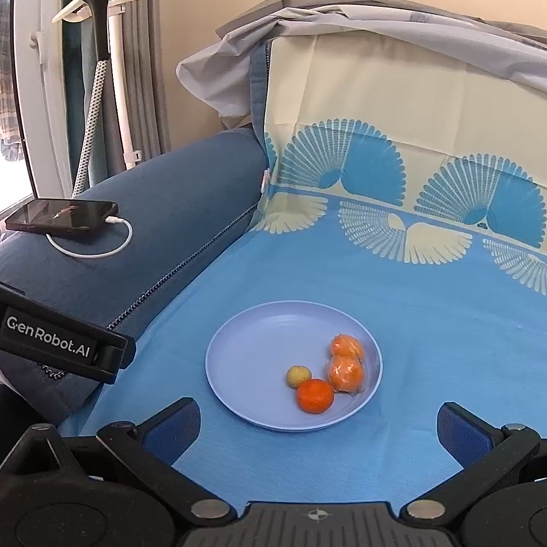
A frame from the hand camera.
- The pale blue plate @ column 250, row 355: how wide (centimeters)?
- 19.8 centimetres
